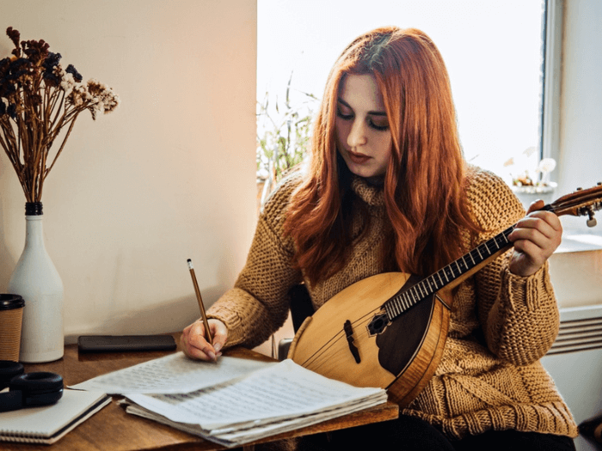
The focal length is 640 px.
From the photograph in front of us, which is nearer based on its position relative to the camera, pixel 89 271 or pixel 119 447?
pixel 119 447

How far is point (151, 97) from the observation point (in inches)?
60.6

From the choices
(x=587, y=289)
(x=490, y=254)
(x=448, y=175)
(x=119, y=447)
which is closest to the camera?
(x=119, y=447)

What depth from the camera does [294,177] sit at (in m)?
1.67

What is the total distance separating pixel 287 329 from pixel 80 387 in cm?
80

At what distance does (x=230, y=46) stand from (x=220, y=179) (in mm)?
337

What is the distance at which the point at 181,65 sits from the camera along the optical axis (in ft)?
5.12

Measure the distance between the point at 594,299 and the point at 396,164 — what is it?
1271 millimetres

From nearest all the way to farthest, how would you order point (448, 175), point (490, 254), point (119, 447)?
point (119, 447)
point (490, 254)
point (448, 175)

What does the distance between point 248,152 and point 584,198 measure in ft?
2.82

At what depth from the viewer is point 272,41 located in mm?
2154

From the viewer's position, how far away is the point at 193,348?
1279 millimetres

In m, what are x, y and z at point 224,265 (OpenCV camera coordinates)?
(-0.20, 0.11, 1.68)

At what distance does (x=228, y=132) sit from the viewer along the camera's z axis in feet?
5.36

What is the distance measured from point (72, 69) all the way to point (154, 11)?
331mm

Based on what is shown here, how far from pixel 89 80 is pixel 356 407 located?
89 centimetres

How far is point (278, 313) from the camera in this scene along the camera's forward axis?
1.61 m

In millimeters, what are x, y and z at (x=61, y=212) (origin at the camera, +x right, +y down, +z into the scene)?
(-552, -30, 1473)

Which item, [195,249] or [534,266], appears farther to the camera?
[195,249]

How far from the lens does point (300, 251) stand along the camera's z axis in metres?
1.53

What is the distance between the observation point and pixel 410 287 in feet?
4.02

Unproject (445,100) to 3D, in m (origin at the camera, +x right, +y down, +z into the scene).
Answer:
(0.32, -0.28, 1.41)

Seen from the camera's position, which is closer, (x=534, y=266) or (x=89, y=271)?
(x=534, y=266)
